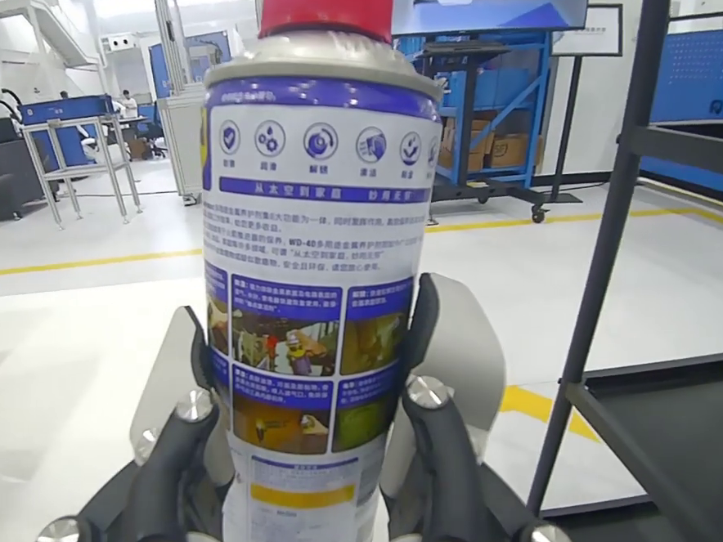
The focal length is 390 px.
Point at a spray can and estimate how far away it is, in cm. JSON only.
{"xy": [320, 127], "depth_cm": 7.5}
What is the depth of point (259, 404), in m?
0.099
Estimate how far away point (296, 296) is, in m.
0.087
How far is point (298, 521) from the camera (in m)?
0.110
